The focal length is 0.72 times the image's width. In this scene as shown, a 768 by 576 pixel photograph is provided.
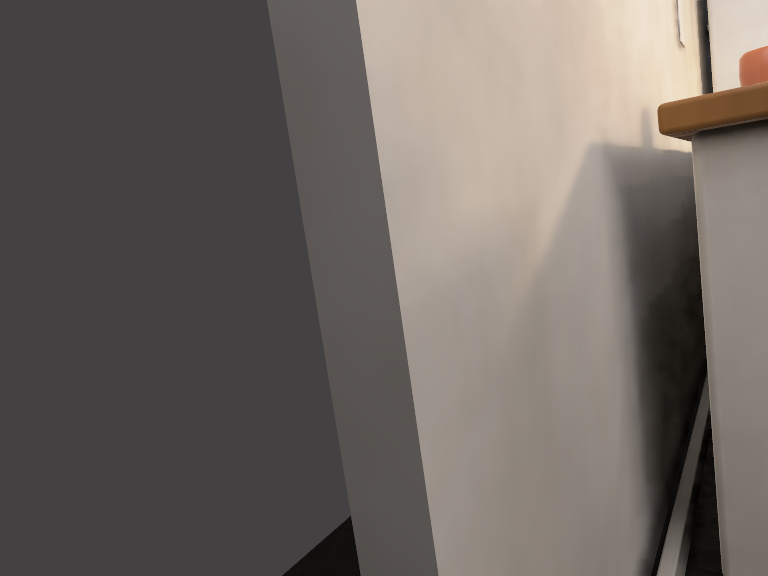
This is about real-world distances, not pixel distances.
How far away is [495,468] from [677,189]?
1591 millimetres

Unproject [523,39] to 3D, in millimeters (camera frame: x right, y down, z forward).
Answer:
(164, -292, 658)

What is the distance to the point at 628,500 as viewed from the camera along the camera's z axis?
100.4cm

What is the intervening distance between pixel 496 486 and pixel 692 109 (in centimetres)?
67.9

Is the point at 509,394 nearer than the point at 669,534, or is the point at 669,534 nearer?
the point at 509,394

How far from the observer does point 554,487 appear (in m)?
0.68

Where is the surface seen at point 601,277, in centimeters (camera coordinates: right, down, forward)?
(35.6, -1.7, 91.6)

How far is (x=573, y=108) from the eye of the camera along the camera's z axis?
2.702 ft

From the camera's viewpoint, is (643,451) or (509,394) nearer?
(509,394)

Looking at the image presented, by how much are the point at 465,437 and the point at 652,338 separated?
3.178 feet

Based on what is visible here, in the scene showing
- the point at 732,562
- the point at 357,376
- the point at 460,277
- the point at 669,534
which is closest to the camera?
the point at 357,376

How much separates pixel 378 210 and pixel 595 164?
63.8cm

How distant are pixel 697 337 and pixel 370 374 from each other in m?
2.03

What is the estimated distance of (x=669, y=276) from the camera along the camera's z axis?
1559 mm

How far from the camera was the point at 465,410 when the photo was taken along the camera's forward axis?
490 millimetres

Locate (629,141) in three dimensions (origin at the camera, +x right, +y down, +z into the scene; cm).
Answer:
(51.2, -30.6, 116.8)

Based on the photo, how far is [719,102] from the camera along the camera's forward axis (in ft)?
2.77

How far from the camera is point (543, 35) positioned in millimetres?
722

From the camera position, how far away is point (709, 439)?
5.486 feet

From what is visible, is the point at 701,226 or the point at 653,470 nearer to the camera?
the point at 701,226

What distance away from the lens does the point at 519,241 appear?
0.62 meters

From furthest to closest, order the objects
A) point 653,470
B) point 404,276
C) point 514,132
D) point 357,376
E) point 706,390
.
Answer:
point 706,390, point 653,470, point 514,132, point 357,376, point 404,276

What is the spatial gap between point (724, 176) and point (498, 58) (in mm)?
532
